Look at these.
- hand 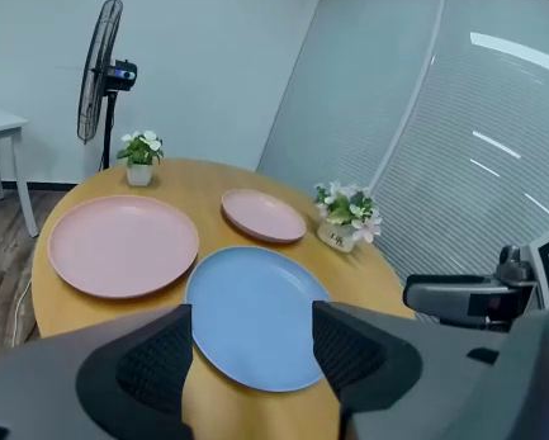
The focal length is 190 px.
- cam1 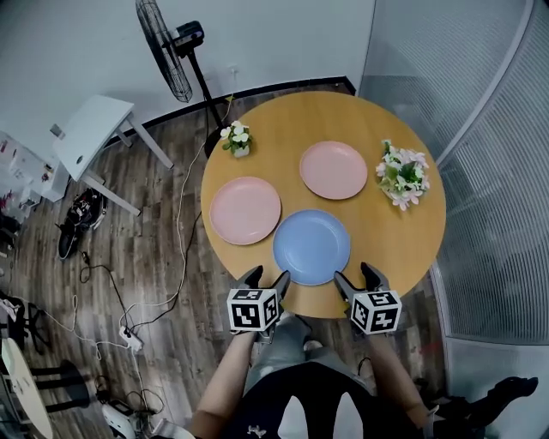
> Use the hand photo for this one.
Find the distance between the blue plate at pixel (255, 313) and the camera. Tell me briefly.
It's about 27.3 cm away.
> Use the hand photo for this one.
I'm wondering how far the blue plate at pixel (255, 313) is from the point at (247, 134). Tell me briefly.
My estimate is 164.1 cm.
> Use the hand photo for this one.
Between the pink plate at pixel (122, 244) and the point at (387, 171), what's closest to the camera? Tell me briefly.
Should be the pink plate at pixel (122, 244).
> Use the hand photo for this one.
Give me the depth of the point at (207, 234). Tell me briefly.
40.0 cm or so.
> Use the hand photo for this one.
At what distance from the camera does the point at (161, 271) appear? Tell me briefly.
It's 25.4 cm away.
